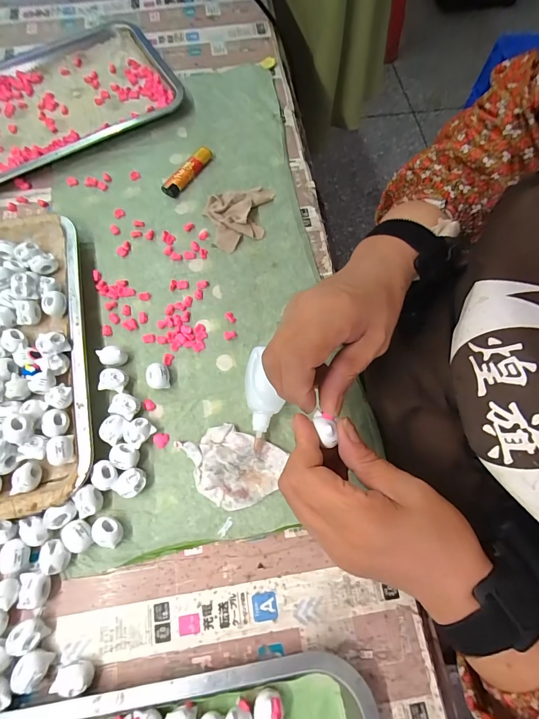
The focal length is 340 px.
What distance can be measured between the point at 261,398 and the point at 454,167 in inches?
10.26

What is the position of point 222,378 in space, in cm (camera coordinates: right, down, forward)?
(-4.8, 2.0, 34.9)

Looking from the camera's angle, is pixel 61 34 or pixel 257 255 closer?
pixel 257 255

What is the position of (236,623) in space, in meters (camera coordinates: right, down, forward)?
(-0.027, 0.216, 0.282)

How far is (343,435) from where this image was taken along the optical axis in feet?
0.785

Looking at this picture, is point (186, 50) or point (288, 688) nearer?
point (288, 688)

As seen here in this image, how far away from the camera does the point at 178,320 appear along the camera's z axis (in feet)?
1.203

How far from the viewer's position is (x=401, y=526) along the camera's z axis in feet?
0.649

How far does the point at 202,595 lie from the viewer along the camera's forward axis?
288mm

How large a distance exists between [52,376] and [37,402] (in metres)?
0.027

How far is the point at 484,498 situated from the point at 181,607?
0.264m

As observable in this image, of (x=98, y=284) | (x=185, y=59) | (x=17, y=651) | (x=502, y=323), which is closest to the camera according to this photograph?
(x=502, y=323)

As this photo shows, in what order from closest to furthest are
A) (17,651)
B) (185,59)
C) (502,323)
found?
(502,323), (17,651), (185,59)

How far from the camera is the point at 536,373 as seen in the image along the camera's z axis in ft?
0.695

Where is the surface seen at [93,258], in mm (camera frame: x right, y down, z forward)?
(-201, -115, 392)

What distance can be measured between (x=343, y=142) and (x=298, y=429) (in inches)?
53.30

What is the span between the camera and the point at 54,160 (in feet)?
1.374

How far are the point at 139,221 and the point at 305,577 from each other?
411 millimetres

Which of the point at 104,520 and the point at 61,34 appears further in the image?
the point at 61,34

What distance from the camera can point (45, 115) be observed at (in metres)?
0.456

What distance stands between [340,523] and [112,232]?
0.391 metres

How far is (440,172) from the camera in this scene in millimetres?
290

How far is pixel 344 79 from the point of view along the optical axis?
76.5cm
